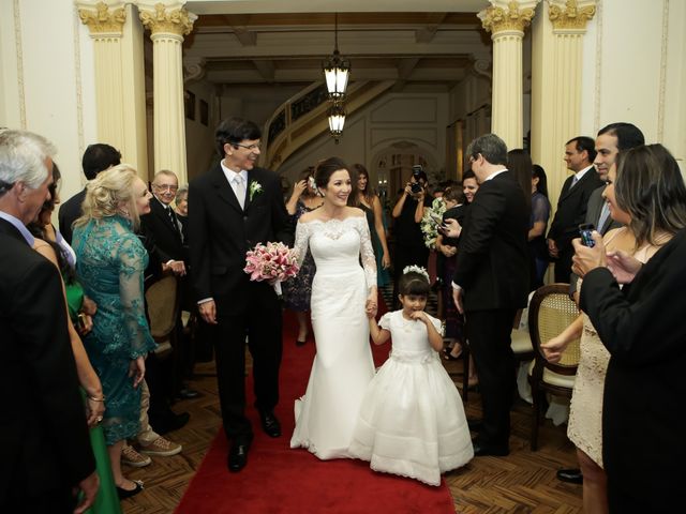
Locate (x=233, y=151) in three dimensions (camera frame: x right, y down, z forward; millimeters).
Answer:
(-659, -634, 3508)

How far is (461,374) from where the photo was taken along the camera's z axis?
17.3 ft

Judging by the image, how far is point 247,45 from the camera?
1088 centimetres

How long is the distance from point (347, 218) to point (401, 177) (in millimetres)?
13417

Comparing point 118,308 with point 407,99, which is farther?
point 407,99

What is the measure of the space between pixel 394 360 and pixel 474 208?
103cm

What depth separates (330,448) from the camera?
11.8 ft

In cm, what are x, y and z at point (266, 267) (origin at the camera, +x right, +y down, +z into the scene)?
(-44, 6, 339)

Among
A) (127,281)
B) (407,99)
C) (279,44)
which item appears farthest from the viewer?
(407,99)

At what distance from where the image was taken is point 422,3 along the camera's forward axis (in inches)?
257

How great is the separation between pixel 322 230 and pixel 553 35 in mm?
3757

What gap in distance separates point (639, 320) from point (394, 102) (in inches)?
623

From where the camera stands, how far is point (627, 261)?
183 centimetres

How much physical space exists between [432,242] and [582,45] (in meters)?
2.66

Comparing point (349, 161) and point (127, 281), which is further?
point (349, 161)

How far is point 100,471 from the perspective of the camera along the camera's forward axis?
2.37 meters

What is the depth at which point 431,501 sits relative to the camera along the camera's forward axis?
3090 millimetres

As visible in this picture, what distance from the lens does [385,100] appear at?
16.6 metres

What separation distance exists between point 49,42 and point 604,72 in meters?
5.76

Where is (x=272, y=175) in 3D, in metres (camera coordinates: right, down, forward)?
(-0.45, -0.53, 3.76)

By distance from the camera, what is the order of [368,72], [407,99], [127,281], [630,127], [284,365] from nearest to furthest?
[127,281] < [630,127] < [284,365] < [368,72] < [407,99]

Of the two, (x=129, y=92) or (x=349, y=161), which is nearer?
(x=129, y=92)

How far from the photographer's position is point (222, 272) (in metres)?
3.49
